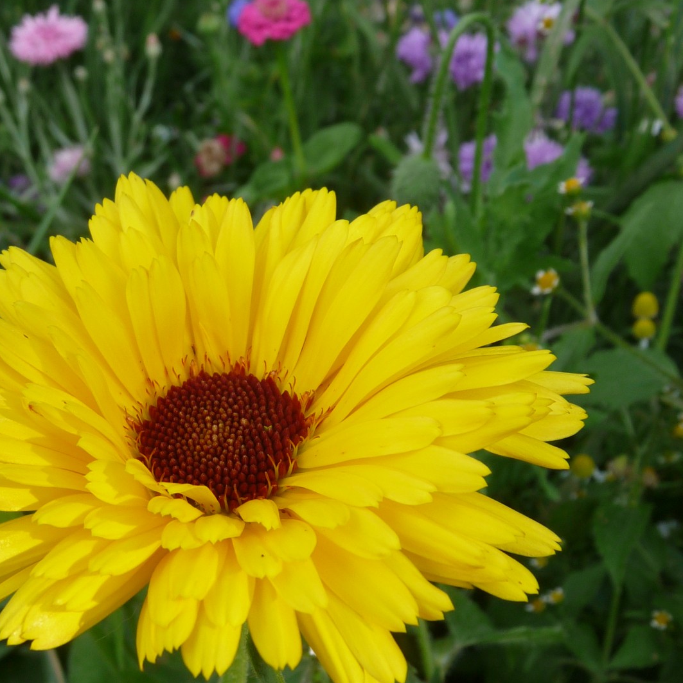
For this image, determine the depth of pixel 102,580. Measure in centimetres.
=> about 12.7 cm
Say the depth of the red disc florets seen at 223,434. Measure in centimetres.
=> about 15.5 cm
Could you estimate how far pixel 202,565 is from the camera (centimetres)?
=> about 13.0 cm
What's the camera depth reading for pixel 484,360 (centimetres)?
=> about 14.0 cm
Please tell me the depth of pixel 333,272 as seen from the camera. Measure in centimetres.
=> about 14.7 cm
